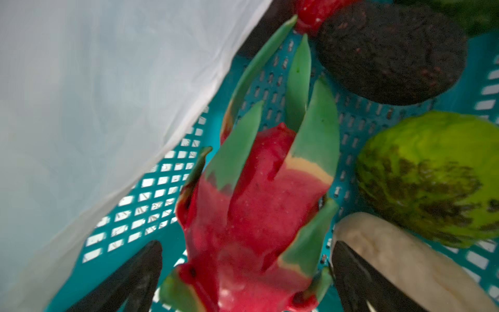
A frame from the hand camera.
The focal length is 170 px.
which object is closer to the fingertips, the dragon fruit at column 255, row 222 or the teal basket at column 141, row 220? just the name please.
dragon fruit
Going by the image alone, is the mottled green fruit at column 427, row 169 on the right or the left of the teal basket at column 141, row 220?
right
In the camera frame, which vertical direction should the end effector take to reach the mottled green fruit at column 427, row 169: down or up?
up
